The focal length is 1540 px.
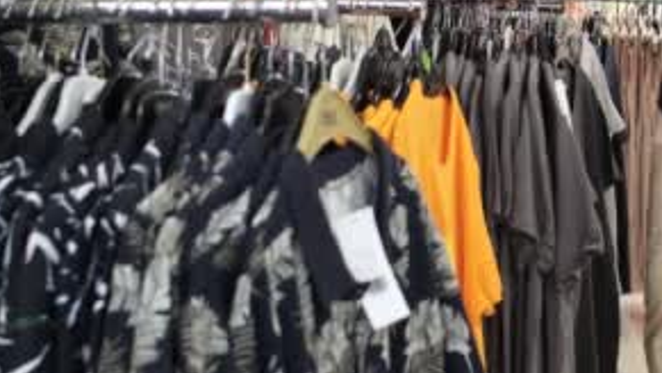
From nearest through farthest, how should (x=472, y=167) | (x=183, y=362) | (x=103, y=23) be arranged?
(x=183, y=362) → (x=103, y=23) → (x=472, y=167)

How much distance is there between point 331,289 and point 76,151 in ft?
1.21

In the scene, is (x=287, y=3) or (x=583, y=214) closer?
(x=287, y=3)

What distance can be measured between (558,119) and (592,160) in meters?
0.72

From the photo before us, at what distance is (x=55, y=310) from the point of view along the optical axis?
1.84 metres

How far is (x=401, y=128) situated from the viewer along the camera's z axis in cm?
260

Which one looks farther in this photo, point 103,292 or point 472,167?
point 472,167

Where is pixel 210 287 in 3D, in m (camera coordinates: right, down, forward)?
(-0.14, 0.12, 1.81)

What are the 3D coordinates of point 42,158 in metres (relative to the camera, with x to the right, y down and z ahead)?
(-0.36, -0.04, 1.98)

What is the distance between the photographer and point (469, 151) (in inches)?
106

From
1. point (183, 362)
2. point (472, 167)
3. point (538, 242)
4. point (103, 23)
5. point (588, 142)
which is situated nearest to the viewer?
point (183, 362)

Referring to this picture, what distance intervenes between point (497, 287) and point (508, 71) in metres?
0.80

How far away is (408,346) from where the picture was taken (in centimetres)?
205

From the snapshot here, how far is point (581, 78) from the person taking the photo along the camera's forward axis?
390 centimetres

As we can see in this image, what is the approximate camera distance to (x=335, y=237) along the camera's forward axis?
1874mm

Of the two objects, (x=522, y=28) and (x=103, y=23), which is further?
(x=522, y=28)

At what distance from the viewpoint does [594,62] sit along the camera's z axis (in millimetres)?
4597

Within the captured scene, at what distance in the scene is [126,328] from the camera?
5.91 ft

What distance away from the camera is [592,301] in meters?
3.87

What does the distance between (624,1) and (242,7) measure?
13.6 ft

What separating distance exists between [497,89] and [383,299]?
1.38 m

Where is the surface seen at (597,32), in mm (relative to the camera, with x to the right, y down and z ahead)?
(959, -553, 5485)

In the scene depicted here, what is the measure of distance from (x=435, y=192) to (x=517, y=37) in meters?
1.24
